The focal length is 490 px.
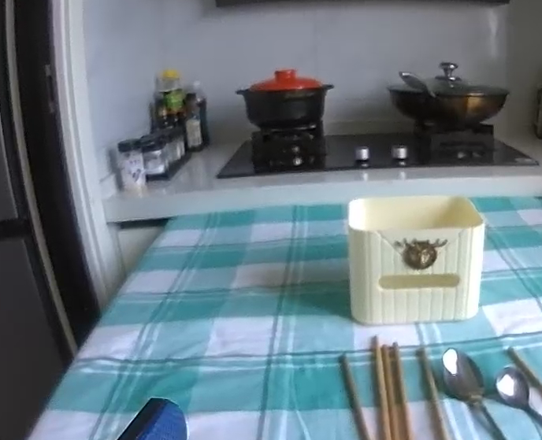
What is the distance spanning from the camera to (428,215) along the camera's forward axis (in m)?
0.642

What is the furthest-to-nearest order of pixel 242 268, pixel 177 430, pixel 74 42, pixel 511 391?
pixel 74 42, pixel 242 268, pixel 511 391, pixel 177 430

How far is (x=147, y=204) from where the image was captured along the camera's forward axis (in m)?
1.038

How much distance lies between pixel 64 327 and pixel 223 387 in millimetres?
744

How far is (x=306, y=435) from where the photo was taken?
416 mm

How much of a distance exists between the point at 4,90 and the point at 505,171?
1111 mm

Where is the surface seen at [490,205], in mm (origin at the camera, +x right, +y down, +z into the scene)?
(446, -36, 927)

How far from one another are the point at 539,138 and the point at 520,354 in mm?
1097

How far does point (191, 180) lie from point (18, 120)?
0.427 metres

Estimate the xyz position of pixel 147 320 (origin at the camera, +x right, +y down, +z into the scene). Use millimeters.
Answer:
(-174, 133, 649)

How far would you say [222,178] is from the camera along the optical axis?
43.33 inches

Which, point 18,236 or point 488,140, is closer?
point 18,236

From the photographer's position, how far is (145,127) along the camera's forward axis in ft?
4.372

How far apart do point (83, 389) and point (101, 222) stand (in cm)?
56.8

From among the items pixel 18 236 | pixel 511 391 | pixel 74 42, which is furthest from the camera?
pixel 18 236

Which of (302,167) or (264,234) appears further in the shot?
(302,167)

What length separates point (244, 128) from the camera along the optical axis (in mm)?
1548

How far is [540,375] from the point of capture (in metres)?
0.438

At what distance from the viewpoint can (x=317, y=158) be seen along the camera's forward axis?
1181 millimetres

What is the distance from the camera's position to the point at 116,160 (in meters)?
1.124

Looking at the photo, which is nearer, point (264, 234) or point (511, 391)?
point (511, 391)

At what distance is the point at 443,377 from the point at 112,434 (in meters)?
0.350

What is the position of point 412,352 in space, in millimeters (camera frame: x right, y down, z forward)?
(156, 148, 514)
